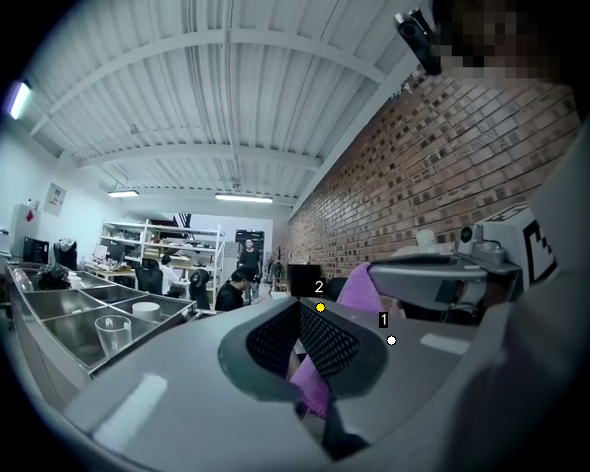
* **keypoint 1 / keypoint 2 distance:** 4.1 cm
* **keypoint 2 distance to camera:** 7.3 cm
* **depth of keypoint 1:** 3.9 cm
